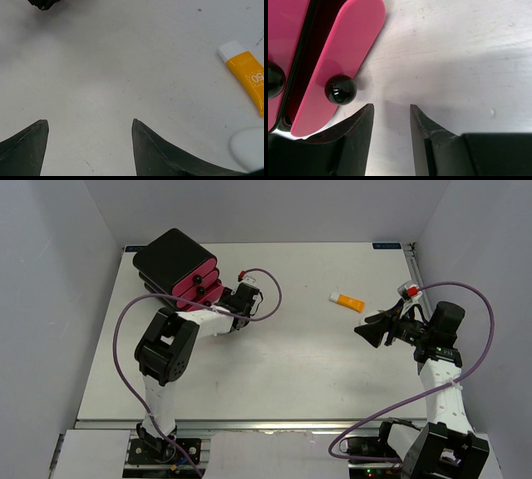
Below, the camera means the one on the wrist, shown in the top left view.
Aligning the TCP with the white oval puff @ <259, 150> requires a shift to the right.
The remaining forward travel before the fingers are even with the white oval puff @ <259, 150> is 2 inches.
